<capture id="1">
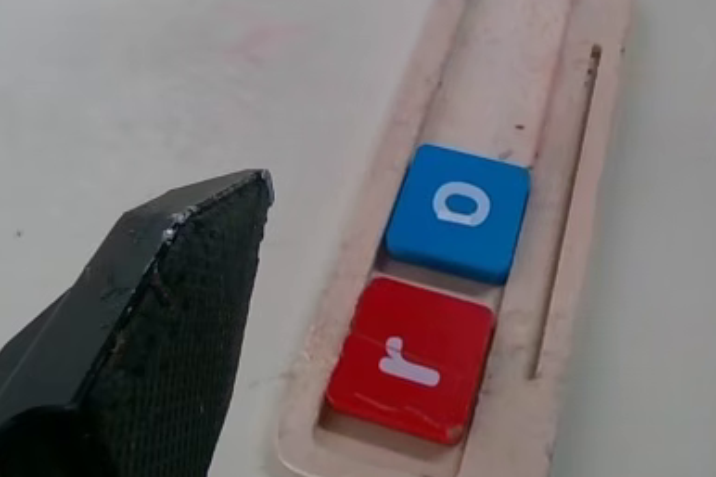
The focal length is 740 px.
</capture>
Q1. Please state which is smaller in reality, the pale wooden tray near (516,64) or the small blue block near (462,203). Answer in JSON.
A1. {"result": "small blue block"}

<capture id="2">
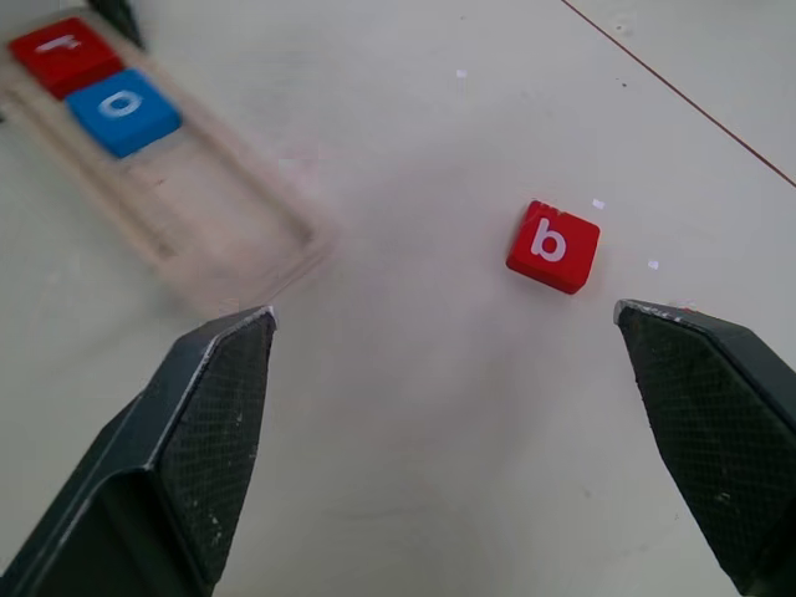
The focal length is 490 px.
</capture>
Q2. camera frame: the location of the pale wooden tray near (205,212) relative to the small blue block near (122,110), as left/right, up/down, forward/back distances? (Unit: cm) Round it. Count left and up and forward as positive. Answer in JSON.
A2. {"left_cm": -4, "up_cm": -4, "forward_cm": -1}

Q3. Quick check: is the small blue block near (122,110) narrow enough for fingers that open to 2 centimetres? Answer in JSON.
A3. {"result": false}

